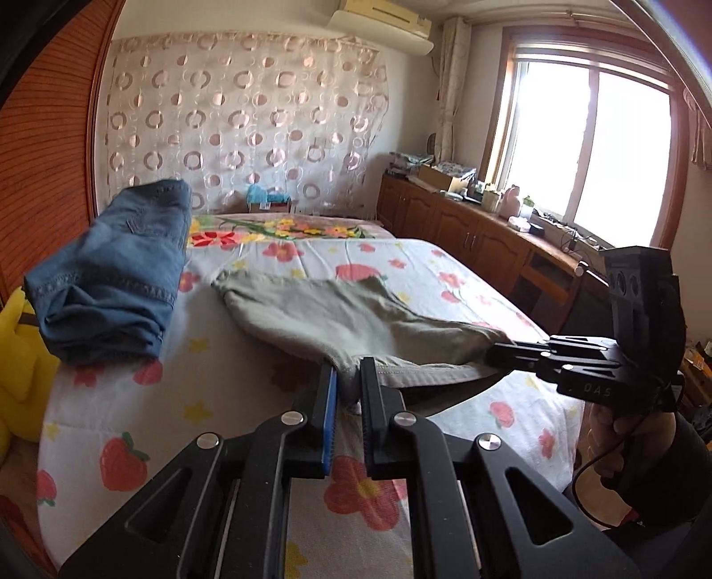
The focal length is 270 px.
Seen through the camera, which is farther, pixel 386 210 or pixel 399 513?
pixel 386 210

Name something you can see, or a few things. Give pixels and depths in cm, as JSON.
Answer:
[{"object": "bed", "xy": [248, 400], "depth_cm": 20.4}, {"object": "grey-green pants", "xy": [356, 320], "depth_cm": 26.0}, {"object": "wooden cabinet run", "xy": [467, 231], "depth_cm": 147.4}]

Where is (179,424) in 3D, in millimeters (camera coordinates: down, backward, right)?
(96, -168, -131)

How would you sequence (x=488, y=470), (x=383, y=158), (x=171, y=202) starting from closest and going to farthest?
1. (x=488, y=470)
2. (x=171, y=202)
3. (x=383, y=158)

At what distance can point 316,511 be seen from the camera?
14.0 centimetres

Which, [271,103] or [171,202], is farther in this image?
[271,103]

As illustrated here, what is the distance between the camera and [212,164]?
1584 mm

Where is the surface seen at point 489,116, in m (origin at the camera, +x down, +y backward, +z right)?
(-1.316, -1.465, 1.012)

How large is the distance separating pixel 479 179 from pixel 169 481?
2135mm

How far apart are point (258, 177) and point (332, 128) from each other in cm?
64.7

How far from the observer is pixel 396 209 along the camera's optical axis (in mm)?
2019

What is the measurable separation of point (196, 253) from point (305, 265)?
17.9 centimetres

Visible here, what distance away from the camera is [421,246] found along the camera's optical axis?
563 millimetres

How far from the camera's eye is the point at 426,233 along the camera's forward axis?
1.777 m

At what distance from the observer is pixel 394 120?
1.863m

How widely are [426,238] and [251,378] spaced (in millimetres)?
1744

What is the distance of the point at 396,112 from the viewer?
1.827 metres

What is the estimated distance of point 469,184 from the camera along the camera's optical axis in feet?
5.529
